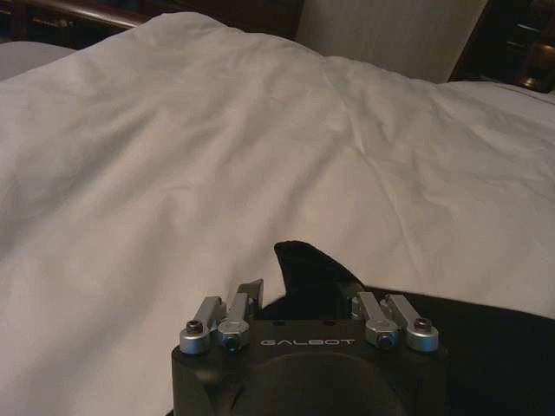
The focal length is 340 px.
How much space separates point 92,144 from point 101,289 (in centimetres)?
17.5

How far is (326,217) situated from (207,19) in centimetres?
103.7

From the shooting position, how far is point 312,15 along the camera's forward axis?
113.13 inches

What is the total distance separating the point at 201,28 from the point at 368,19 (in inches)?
94.69

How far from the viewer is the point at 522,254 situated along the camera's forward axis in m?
0.367

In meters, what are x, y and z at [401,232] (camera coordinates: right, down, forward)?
(0.122, 0.021, 0.342)

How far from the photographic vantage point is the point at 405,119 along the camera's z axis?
2.377 feet

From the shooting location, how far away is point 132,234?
0.267 m

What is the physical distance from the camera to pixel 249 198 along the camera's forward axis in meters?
0.338

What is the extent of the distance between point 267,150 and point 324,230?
0.154 m

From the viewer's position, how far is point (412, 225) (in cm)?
35.8

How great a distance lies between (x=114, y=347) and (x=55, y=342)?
2.9cm

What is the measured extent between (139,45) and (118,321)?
2.135ft

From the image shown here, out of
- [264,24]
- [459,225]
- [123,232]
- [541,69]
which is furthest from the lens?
[264,24]

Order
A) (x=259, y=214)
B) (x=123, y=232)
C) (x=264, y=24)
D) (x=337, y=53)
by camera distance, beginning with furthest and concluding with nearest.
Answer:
1. (x=337, y=53)
2. (x=264, y=24)
3. (x=259, y=214)
4. (x=123, y=232)

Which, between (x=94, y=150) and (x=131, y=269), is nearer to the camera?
(x=131, y=269)

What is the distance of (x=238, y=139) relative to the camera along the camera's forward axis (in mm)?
436

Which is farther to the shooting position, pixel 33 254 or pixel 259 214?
pixel 259 214

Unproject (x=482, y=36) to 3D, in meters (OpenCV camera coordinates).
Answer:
(1.722, -1.480, 2.868)

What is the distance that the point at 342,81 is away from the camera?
2.825 ft

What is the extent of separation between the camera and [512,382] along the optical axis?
20.3cm

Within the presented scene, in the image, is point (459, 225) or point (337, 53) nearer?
point (459, 225)

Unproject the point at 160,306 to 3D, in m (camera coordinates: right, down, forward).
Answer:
(-0.077, 0.062, 0.222)
